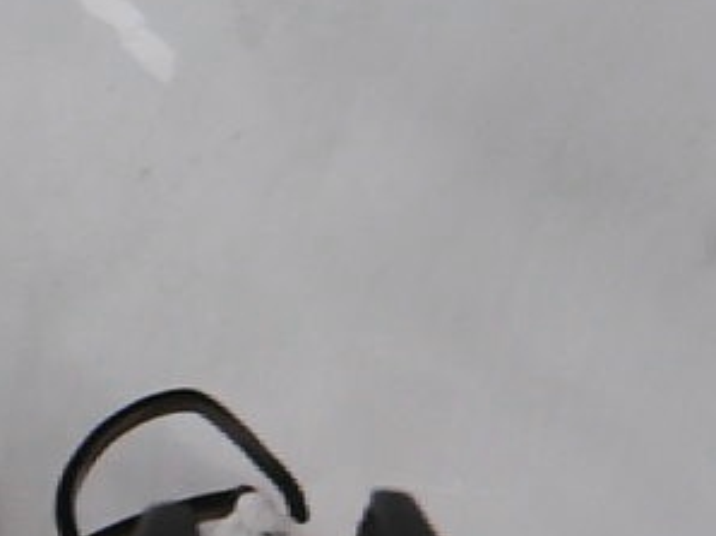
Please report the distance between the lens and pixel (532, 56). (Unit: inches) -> About 7.3 inches.
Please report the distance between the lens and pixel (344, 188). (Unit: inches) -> About 7.6 inches.
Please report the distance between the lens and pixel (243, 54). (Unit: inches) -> About 7.9 inches.
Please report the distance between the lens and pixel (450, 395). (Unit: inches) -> About 7.4 inches.
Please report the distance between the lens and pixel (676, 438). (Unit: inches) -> About 7.0 inches.
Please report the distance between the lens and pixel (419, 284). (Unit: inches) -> About 7.5 inches.
